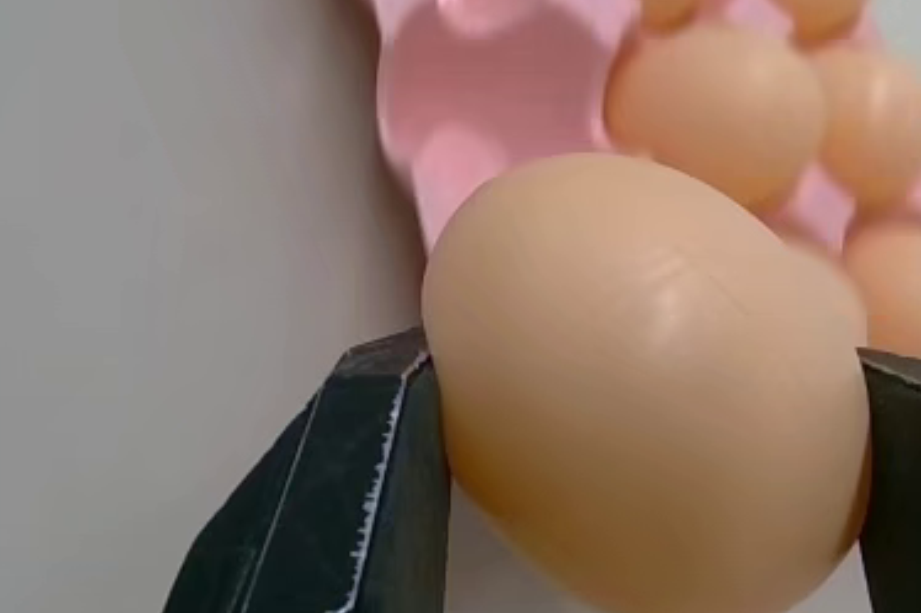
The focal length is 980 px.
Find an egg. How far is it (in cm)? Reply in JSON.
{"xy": [648, 385], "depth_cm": 8.2}
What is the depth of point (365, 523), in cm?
6.5
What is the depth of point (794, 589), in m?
0.086
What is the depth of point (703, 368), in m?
0.082
